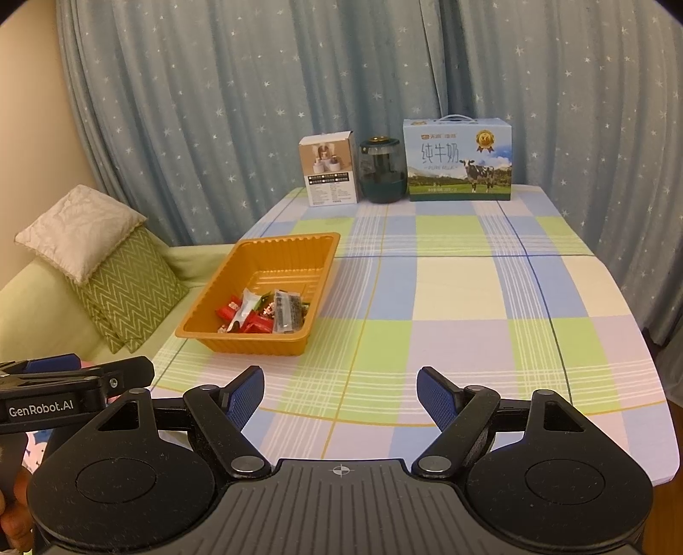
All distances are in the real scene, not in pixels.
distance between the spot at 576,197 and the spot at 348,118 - 0.81 metres
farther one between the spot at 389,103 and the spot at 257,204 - the spot at 257,204
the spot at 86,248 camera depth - 0.87 metres
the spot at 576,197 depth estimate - 0.83 metres
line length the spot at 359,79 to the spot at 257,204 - 0.61 metres
